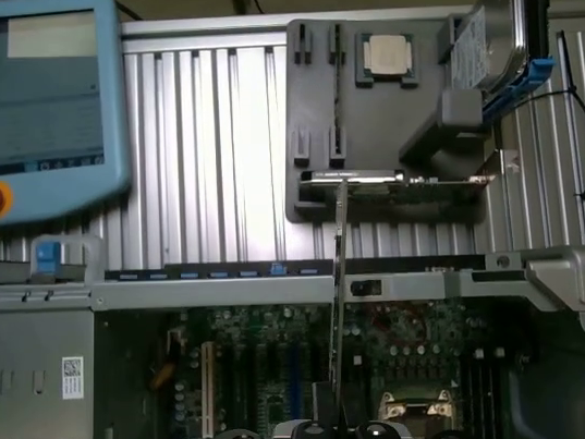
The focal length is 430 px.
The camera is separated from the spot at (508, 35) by 324 millimeters.
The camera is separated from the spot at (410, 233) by 442 millimeters.
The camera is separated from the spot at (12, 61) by 436 millimeters.
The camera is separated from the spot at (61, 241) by 306 millimeters.
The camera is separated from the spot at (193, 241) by 441 millimeters.
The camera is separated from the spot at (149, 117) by 461 millimeters.
